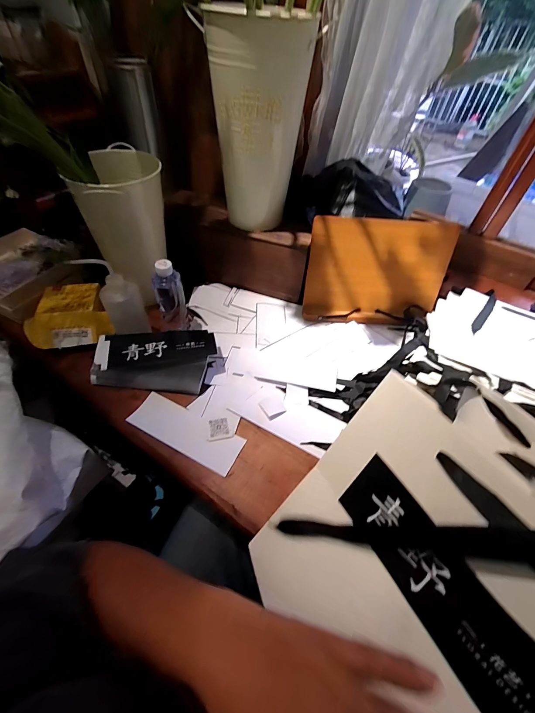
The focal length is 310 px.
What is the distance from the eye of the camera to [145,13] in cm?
59.6

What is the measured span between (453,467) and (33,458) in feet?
1.76

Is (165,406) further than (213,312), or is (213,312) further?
(213,312)

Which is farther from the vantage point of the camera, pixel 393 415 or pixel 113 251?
pixel 113 251

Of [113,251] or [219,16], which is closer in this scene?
[219,16]

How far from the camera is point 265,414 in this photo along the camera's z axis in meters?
0.59

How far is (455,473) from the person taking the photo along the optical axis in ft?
0.76

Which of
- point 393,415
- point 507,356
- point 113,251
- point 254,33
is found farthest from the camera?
point 113,251

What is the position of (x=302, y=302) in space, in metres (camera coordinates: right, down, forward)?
(0.089, -0.137, 0.781)

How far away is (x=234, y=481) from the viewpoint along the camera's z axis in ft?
1.68

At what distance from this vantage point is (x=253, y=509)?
0.49 m

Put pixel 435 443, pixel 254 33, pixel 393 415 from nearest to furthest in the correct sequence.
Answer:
pixel 435 443 → pixel 393 415 → pixel 254 33

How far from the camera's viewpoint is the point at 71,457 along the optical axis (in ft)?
1.75

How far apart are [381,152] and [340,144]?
9.8 centimetres

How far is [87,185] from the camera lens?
52.9cm

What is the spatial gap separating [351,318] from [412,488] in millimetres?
537

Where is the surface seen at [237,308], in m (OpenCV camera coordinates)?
(-0.074, -0.120, 0.767)

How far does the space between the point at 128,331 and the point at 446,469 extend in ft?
1.97

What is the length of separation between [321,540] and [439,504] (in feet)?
0.45

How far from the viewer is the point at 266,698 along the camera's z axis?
7.74 inches

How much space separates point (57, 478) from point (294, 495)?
1.324 ft

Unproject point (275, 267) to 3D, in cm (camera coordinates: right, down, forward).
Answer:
(1.9, -21.2, 73.7)

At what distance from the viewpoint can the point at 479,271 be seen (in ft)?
2.57
